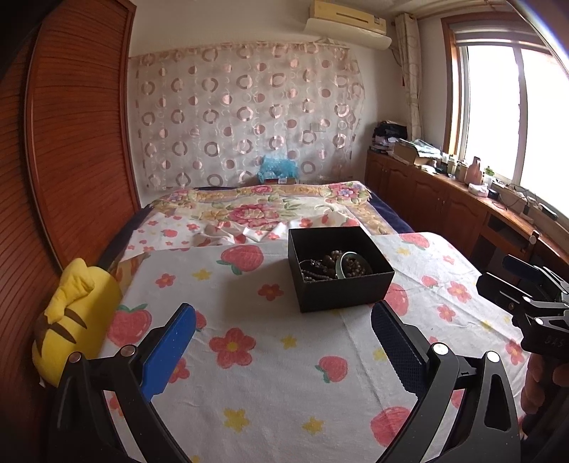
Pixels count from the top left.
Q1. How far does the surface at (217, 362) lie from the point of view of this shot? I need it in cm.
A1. 21.3 cm.

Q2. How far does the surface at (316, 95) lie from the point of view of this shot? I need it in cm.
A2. 174.3 cm.

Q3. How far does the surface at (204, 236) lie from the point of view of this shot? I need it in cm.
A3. 80.6 cm.

